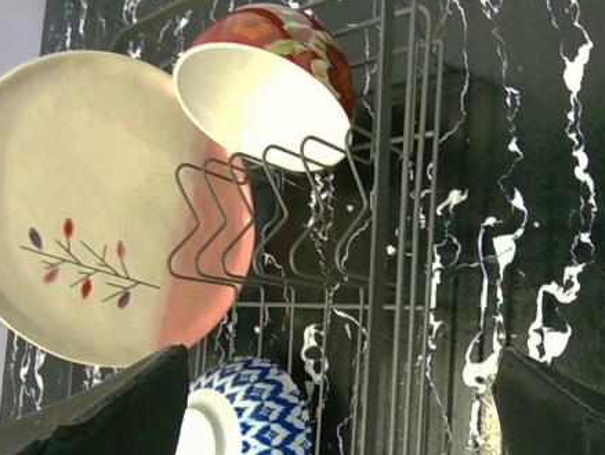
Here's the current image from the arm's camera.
For moving the pale round plate at (68, 216) to the rack at (334, 302), state the direction in the image: up or down.
down

Does the red-flowered cream bowl at (264, 78) stay within the width that fits between gripper fingers opened to 5cm?
no

which way does the pale round plate at (68, 216) need to move to get to the rack at (334, 302)? left or right?
right

If the pale round plate at (68, 216) stays put, which way does the red-flowered cream bowl at (264, 78) go to reach it, right or left?
left

which way does the pale round plate at (68, 216) move in the image to get to the red-flowered cream bowl at (264, 78), up or down?
up

